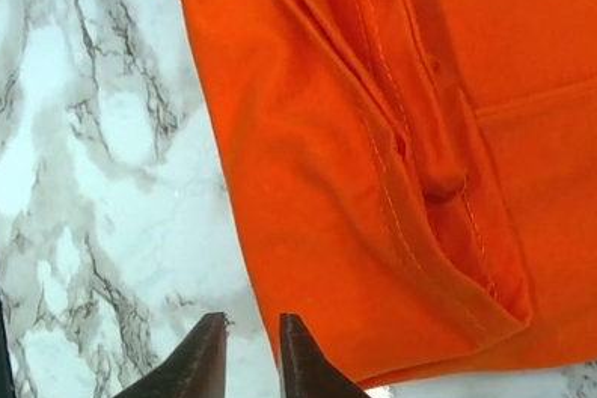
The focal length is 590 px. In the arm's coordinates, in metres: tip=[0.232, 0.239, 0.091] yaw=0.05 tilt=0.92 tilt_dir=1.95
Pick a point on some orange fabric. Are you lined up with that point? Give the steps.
Orange fabric: at (480, 89)
Going straight down, the gripper lands at: (324, 304)
Gap right in the picture ≈ 0.050 m
Gap up in the picture ≈ 0.072 m
Picture right, in the arm's axes = (cos(yaw), sin(yaw)) = (cos(0.05), sin(0.05)) = (0.999, 0.050)
Picture up, in the arm's axes = (-sin(yaw), cos(yaw)) = (-0.050, 0.999)
Move = gap right × picture right + gap up × picture up = 0.050 × (0.999, 0.050) + 0.072 × (-0.050, 0.999) = (0.046, 0.074) m
Target = tip + move = (0.232, 0.239) + (0.046, 0.074) = (0.278, 0.313) m
Distance to move = √(0.046² + 0.074²) = 0.087 m
Lined up (within 0.02 m)? 0.087 ≥ 0.02, so no
